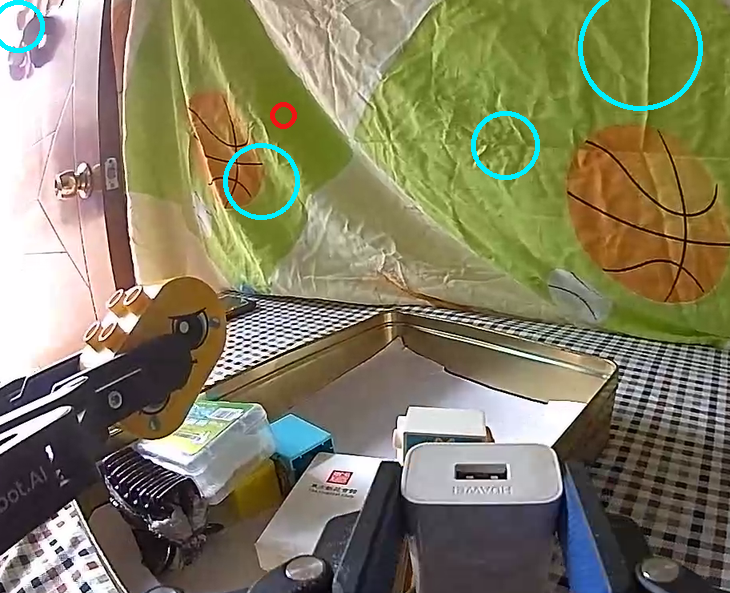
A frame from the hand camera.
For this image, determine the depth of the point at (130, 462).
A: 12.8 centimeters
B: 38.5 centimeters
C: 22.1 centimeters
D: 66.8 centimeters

C

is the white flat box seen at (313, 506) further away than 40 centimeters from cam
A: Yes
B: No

B

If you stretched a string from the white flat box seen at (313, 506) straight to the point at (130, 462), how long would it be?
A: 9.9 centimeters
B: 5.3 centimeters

A

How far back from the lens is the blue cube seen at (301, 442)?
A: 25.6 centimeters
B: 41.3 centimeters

A

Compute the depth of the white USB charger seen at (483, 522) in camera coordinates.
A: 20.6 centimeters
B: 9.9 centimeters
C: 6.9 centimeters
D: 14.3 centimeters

B

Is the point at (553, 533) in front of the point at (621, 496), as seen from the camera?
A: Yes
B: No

A

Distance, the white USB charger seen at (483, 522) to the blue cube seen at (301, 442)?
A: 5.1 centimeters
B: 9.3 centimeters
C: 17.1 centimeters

C

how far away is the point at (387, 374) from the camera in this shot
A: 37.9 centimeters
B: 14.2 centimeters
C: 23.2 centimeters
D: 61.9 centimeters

A

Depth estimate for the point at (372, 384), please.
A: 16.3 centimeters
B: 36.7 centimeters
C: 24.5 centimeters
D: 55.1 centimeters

B

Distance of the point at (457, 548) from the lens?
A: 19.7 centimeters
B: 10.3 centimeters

B

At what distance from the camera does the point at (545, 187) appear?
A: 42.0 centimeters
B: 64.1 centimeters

A

